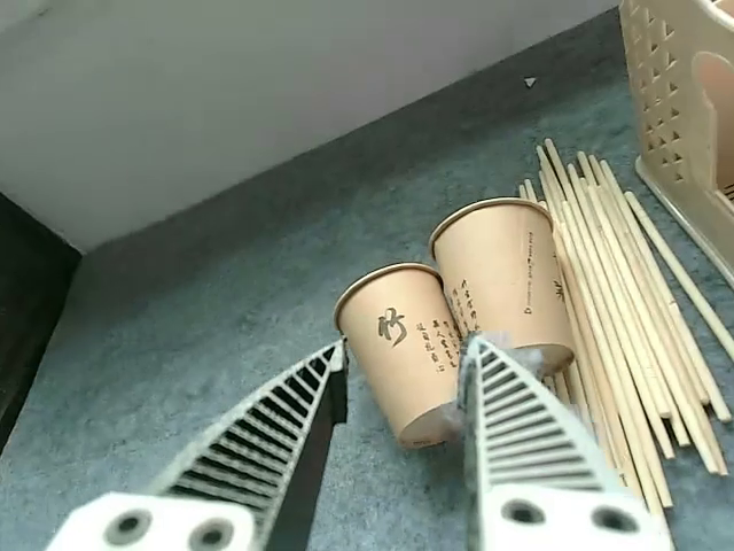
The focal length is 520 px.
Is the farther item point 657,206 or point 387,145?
point 387,145

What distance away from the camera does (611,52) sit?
39.0cm

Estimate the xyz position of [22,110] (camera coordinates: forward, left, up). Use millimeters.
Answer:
(533, 354, 170)

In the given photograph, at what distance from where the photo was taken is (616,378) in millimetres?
260

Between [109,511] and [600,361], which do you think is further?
[600,361]

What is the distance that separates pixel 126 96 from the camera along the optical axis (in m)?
0.515

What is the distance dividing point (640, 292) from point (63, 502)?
417mm

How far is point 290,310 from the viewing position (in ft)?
1.260

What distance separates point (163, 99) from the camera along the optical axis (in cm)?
51.9

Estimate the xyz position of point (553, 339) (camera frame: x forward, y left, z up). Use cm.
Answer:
(24.7, -8.9, -3.0)

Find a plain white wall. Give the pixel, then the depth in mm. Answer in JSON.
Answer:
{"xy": [231, 93], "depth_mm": 519}

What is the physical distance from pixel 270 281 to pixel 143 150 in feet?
0.880

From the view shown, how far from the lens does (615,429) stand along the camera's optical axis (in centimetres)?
24.9

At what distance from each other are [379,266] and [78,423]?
277 millimetres

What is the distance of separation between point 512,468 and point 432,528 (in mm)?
206

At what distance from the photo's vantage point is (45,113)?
1.757ft

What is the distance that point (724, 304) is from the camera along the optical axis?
26.3 cm

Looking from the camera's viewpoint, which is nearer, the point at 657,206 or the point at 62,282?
the point at 657,206
